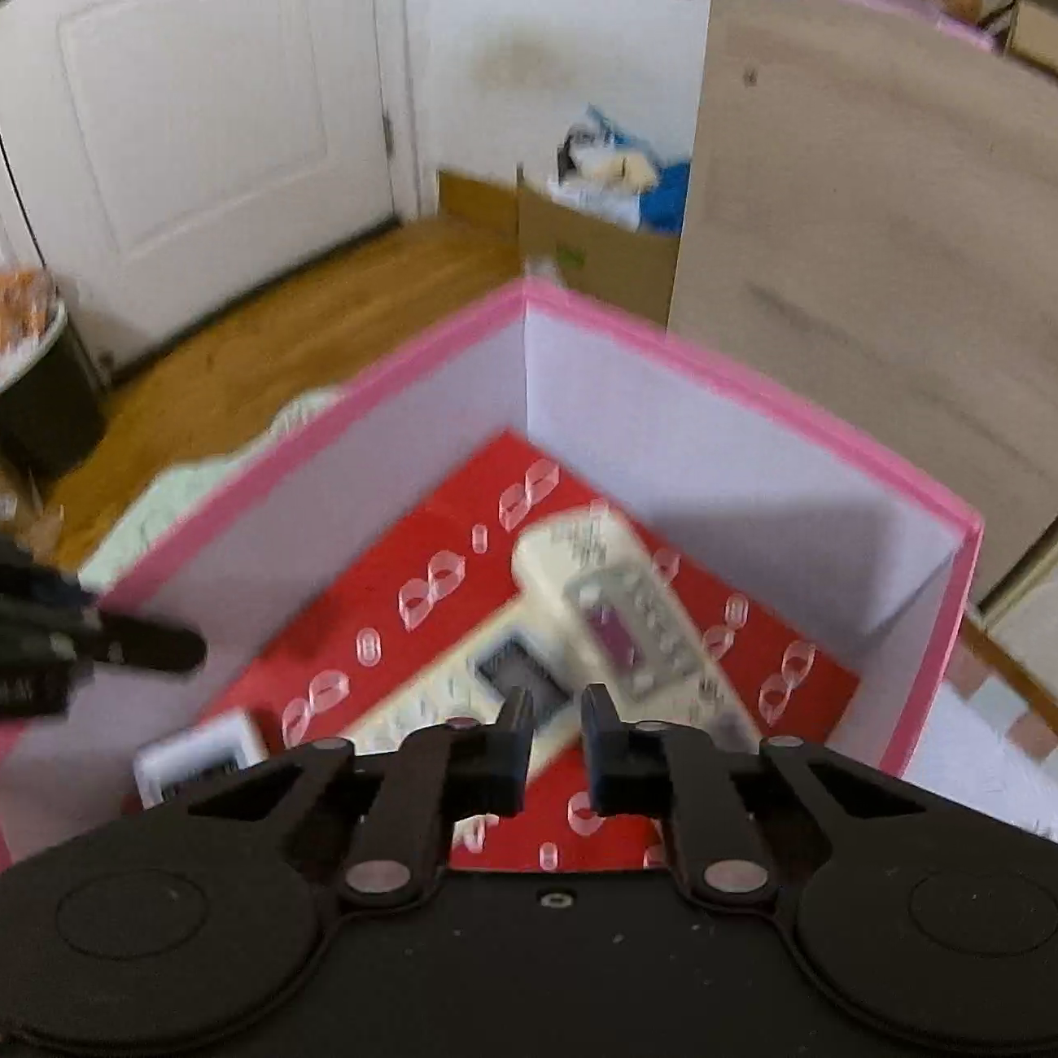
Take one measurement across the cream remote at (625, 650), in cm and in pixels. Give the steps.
True span ≈ 4.8 cm
Endpoints: (590, 675), (684, 609)
Span in the image = √((684 − 590)² + (675 − 609)²) = 115 px
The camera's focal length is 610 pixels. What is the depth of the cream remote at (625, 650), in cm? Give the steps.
Distance = focal length × true span / span in the image = 610 × 4.8 / 115 = 25.5 cm
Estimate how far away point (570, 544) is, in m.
0.263
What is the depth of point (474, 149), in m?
1.099
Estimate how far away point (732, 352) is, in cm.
60.0
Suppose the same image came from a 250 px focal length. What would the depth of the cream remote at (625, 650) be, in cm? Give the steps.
Distance = focal length × true span / span in the image = 250 × 4.8 / 115 = 10.4 cm
